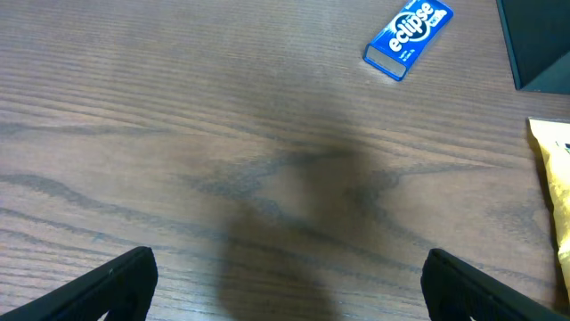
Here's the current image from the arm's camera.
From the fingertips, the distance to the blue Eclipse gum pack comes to 20 centimetres.
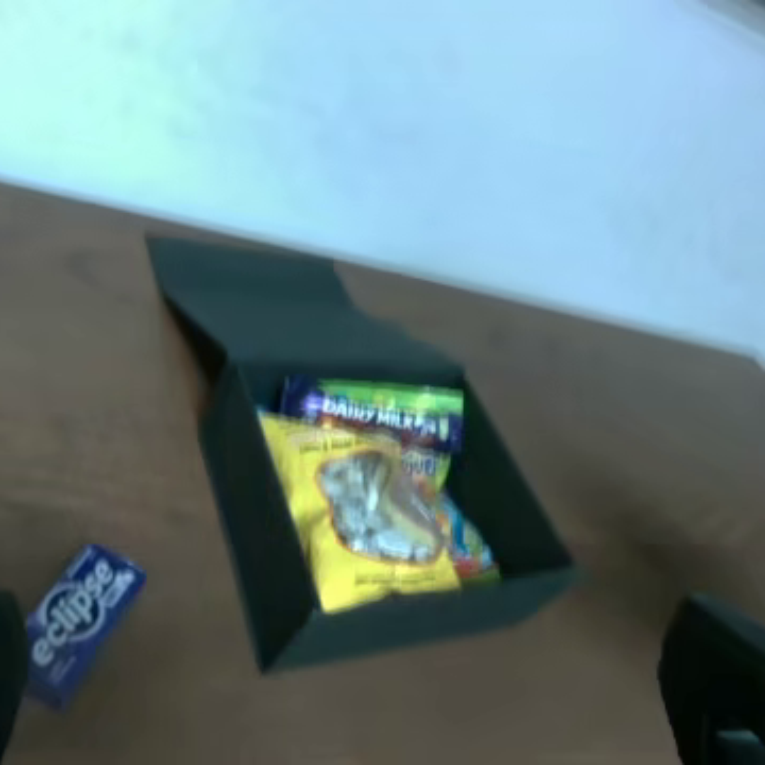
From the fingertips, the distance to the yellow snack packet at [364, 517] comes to 31 centimetres.
